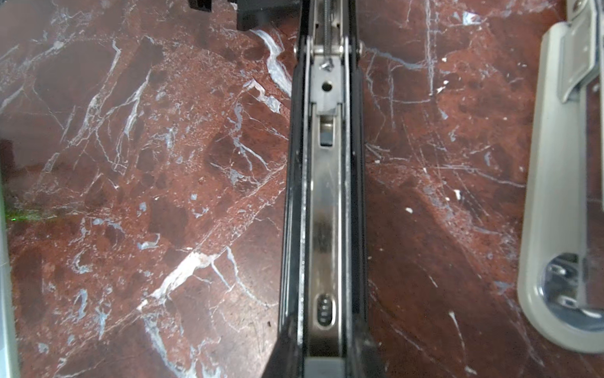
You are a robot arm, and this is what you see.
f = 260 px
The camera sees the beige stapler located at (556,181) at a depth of 11 cm.
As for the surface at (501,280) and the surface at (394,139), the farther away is the surface at (394,139).
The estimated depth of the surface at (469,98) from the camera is 14 cm.
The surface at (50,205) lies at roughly 21 cm from the camera.
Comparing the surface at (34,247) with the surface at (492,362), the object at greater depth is the surface at (34,247).
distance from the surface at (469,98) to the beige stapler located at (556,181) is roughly 6 cm
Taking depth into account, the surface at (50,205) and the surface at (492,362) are 29 cm apart.
